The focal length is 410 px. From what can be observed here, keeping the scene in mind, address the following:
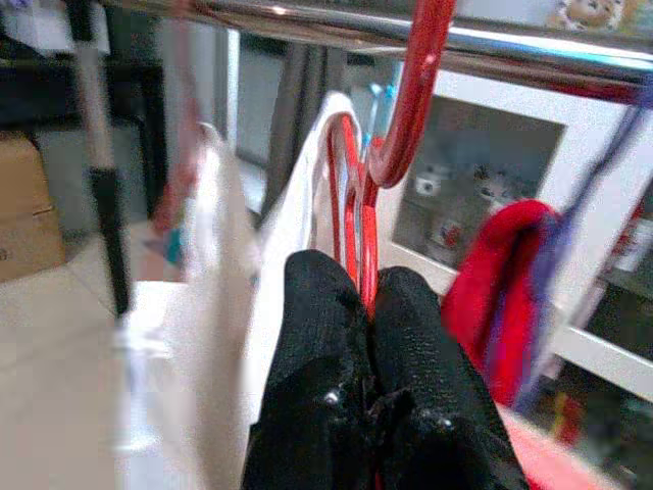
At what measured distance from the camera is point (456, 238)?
33.64 inches

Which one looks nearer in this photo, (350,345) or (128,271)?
(350,345)

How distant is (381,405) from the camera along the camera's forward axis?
61 mm

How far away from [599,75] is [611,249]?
0.62 meters

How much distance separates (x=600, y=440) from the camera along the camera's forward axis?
0.84m

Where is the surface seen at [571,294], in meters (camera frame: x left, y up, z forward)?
(-0.413, -0.094, 0.682)

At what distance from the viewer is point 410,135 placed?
0.07m

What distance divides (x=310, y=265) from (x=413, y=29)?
4.6cm

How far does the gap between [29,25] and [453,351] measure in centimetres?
147.5

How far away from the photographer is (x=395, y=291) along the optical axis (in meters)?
0.08

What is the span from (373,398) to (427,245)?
2.753 feet

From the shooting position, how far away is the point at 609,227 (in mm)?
619

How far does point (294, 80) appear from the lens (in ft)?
3.77

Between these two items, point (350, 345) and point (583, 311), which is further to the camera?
point (583, 311)

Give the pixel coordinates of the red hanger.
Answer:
(408, 92)

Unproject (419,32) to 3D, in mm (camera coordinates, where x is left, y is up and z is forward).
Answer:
(-15, 32, 63)

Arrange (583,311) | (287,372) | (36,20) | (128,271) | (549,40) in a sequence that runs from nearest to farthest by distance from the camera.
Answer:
1. (287,372)
2. (549,40)
3. (128,271)
4. (583,311)
5. (36,20)

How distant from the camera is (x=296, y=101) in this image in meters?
1.17
